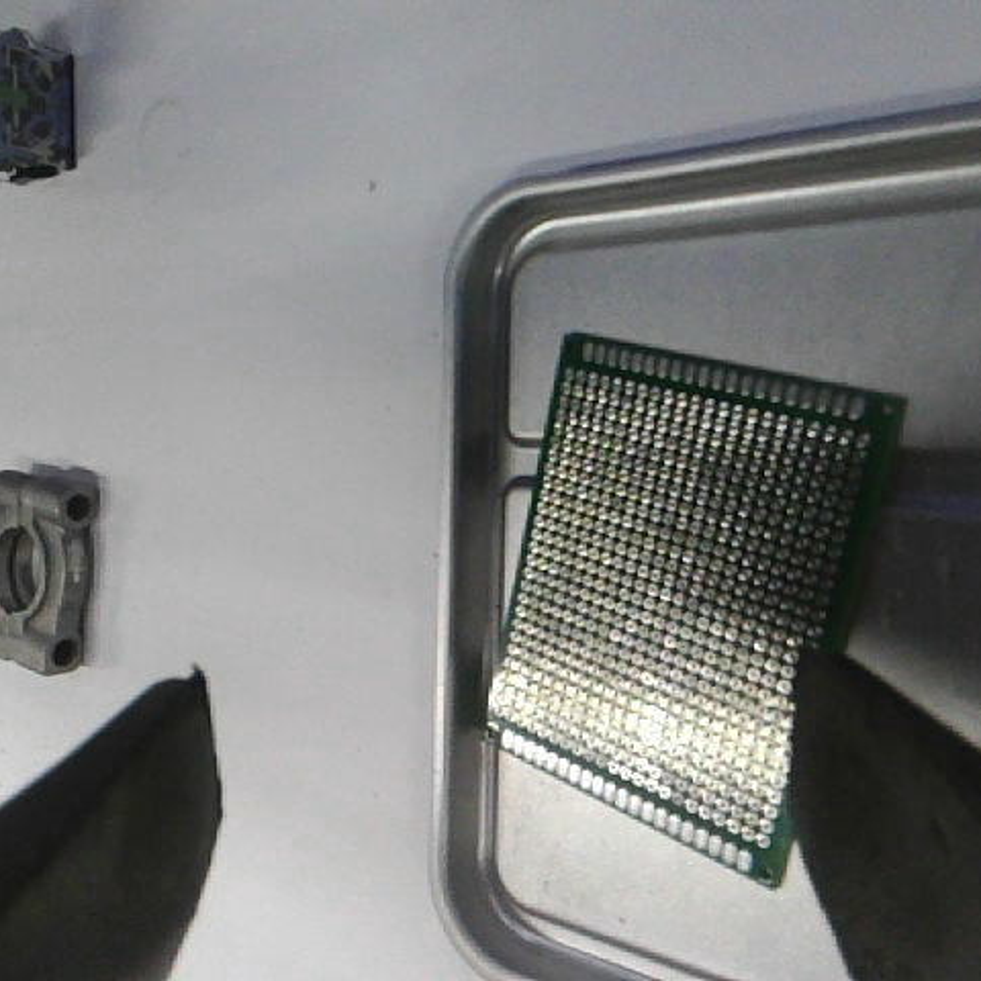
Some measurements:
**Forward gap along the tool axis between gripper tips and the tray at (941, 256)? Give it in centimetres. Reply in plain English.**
Approximately 5.2 centimeters.

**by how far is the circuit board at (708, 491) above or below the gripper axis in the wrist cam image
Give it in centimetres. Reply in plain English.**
Should be 0.8 centimeters up.

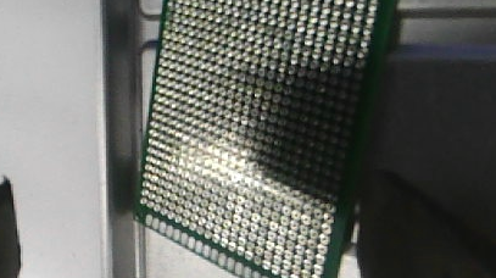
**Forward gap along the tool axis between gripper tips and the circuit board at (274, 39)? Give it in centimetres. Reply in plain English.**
Approximately 3.5 centimeters.

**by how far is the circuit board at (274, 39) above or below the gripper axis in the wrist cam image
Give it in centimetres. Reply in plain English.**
Should be 2.6 centimeters up.

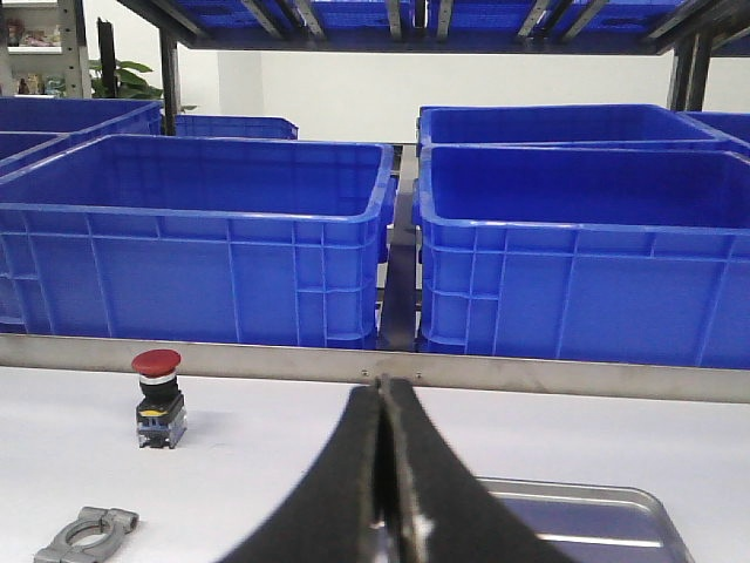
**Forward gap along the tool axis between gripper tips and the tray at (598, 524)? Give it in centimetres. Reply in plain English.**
Approximately 21.9 centimeters.

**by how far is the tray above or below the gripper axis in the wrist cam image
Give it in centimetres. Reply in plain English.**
Should be 23.7 centimeters down.

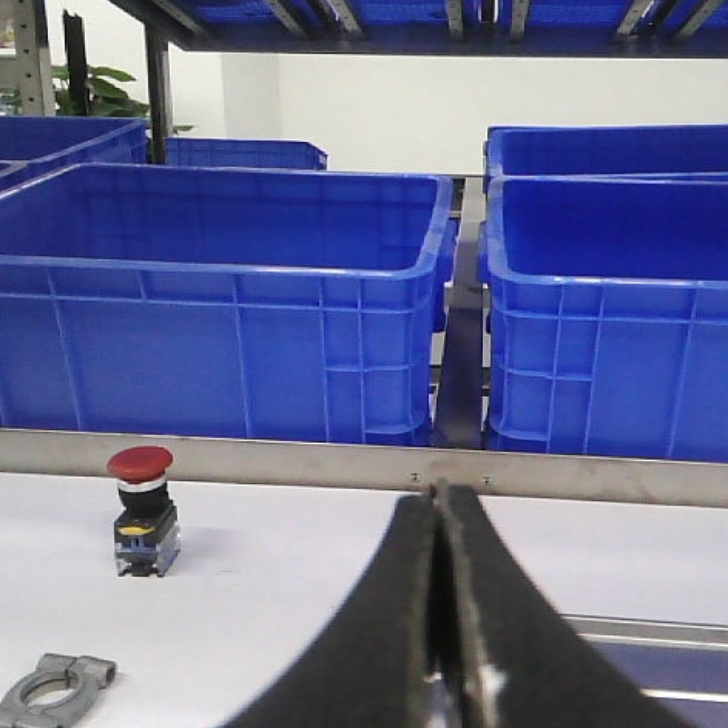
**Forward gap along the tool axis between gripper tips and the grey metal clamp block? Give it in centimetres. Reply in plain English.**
Approximately 20.4 centimeters.

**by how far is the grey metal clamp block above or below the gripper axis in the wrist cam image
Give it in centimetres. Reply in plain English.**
Should be 22.3 centimeters down.

